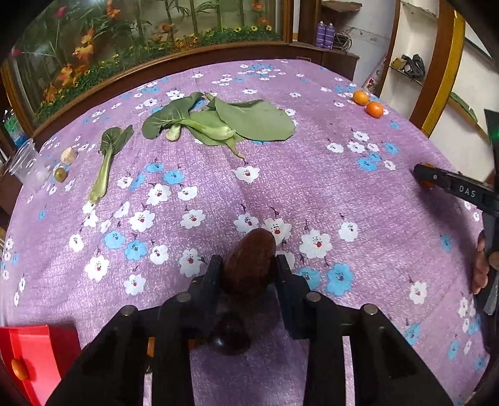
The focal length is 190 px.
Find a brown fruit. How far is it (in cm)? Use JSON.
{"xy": [245, 278], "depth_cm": 10.6}
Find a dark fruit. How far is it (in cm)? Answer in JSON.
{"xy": [229, 339], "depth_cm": 9.0}
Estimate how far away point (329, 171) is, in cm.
18.2
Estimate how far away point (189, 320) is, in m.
0.07
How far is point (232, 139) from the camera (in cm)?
20.0
